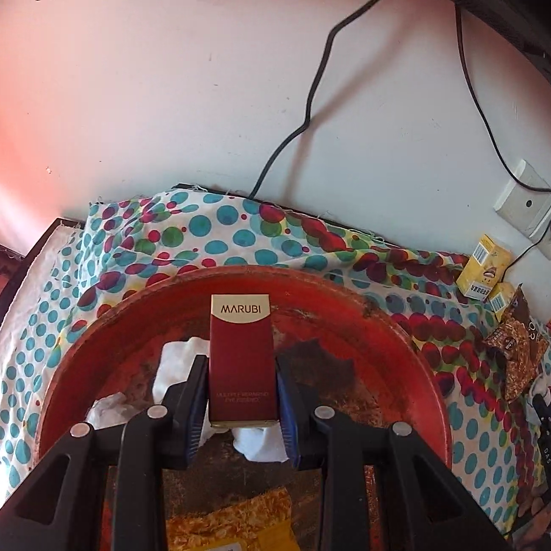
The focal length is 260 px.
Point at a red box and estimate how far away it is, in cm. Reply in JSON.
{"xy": [242, 360], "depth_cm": 10.1}
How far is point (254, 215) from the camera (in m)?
0.284
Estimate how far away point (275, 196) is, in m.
0.312
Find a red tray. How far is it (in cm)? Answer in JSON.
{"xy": [392, 338], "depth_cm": 18.7}
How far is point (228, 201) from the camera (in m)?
0.284
